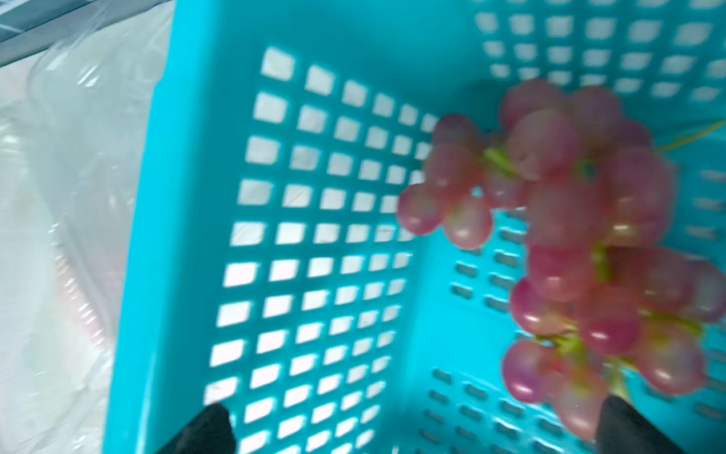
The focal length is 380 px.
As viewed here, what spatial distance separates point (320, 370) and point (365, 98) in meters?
0.09

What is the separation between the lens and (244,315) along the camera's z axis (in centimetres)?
11.2

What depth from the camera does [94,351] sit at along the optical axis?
0.32 m

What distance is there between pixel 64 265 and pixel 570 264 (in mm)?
376

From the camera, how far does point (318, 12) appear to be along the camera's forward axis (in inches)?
3.82

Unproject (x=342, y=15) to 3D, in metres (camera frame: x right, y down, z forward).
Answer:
(-0.005, -0.053, 0.100)

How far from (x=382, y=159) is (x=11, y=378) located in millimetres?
431

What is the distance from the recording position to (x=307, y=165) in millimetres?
115

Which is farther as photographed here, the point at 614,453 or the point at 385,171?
the point at 385,171

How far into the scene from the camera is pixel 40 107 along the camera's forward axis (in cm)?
35.5

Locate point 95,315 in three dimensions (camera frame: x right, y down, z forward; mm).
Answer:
(-198, 60, 317)

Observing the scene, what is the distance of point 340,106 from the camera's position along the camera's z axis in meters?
0.12

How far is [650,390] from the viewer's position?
0.13 m

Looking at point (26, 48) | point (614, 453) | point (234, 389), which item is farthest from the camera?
point (26, 48)

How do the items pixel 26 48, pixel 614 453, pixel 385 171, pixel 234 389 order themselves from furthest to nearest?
pixel 26 48 > pixel 385 171 > pixel 234 389 > pixel 614 453

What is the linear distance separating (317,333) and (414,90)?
8.6cm

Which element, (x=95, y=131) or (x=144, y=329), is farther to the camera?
(x=95, y=131)

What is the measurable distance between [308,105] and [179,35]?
3.5 cm

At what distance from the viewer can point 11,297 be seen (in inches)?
15.15

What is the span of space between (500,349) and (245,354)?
101mm

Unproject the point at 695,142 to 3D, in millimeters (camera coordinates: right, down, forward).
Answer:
(112, -27, 117)

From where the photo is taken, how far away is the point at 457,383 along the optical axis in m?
0.17
